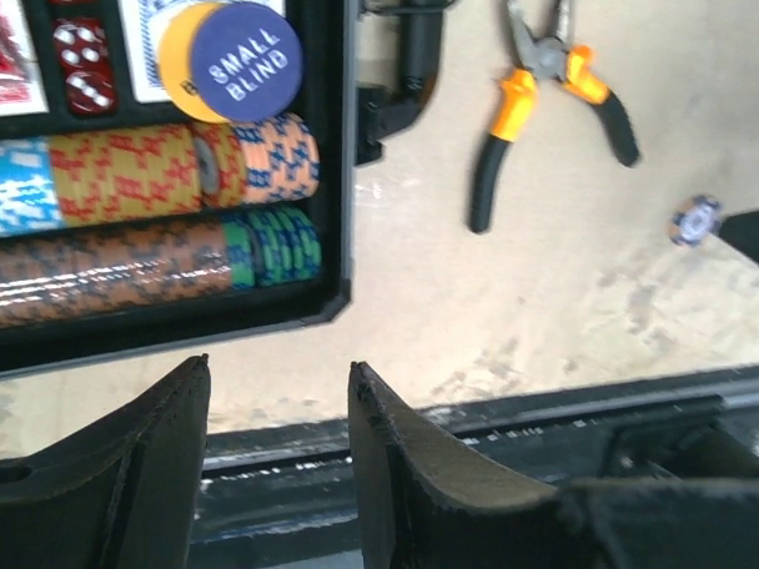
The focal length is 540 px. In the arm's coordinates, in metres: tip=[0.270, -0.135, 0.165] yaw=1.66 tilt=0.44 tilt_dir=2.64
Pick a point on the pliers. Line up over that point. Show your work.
Pliers: at (551, 60)
Going straight down, the gripper lands at: (221, 214)
Offset right in the image ≈ 0.182 m
Offset up in the image ≈ 0.065 m
Image right, in the arm's axes = (cos(yaw), sin(yaw)) = (cos(1.66), sin(1.66)) = (-0.089, 0.996)
Image up, in the arm's axes = (-sin(yaw), cos(yaw)) = (-0.996, -0.089)
Move = offset right × image right + offset up × image up = 0.182 × (-0.089, 0.996) + 0.065 × (-0.996, -0.089) = (-0.081, 0.175) m
New position = tip + move = (0.270, -0.135) + (-0.081, 0.175) = (0.189, 0.040) m
Distance to move = √((-0.081)² + 0.175²) = 0.193 m
Lined up before the move (within 0.02 m)? 0.193 ≥ 0.02, so no
